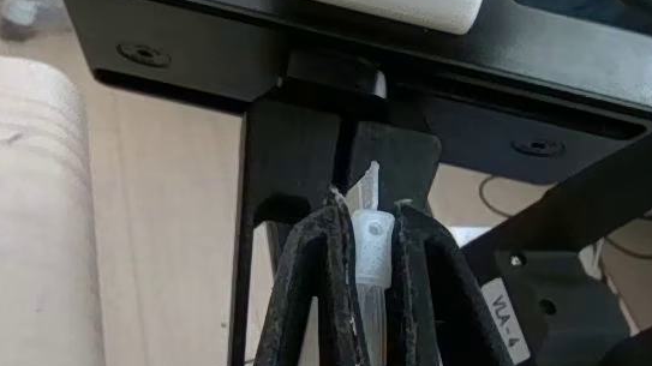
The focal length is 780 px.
- proximity winner the spot at <444, 101> vs the spot at <593, 315>: spot at <444, 101>
- lens-to-spot at <204, 313> distance (mm): 1286
- range to the spot at <171, 73> (mm): 180
